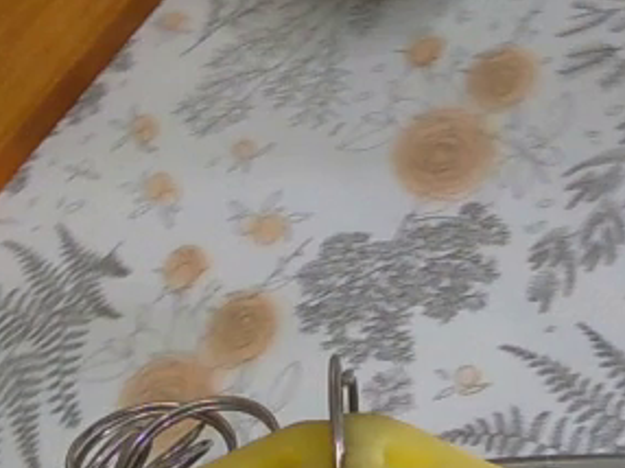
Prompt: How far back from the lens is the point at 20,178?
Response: 41.0 cm

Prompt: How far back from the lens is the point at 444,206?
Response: 33.5 cm

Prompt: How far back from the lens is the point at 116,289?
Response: 36.7 cm

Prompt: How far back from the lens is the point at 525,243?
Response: 31.9 cm

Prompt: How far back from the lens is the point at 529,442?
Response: 29.0 cm

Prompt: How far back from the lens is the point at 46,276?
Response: 38.1 cm

